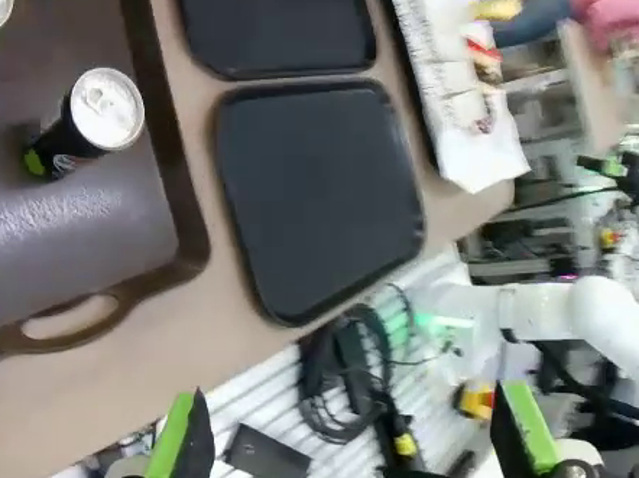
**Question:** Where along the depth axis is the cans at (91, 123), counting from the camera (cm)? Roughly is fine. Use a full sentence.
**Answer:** The cans at (91, 123) have a depth from the camera of 29 cm.

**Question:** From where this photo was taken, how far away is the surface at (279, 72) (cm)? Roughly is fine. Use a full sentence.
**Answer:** The picture puts the surface at (279, 72) at a depth of 59 cm.

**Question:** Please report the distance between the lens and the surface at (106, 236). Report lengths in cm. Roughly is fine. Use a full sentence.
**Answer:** In this image, the depth of the surface at (106, 236) is roughly 42 cm.

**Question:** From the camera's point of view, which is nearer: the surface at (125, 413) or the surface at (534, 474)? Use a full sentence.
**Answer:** Of the surface at (125, 413) and the surface at (534, 474), the camera is closer to the surface at (534, 474).

